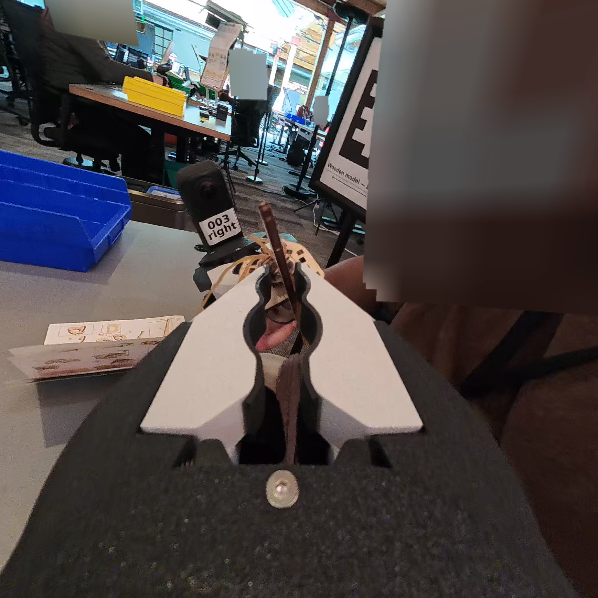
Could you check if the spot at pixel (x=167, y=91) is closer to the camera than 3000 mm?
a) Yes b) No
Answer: a
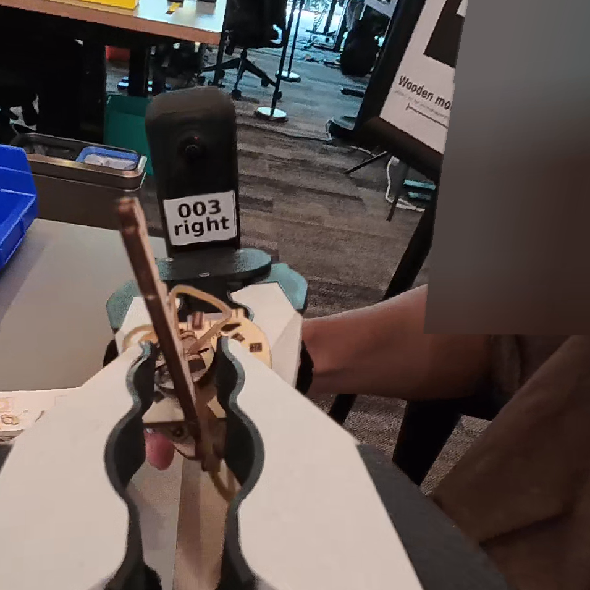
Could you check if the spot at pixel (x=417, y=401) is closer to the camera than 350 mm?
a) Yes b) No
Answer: b
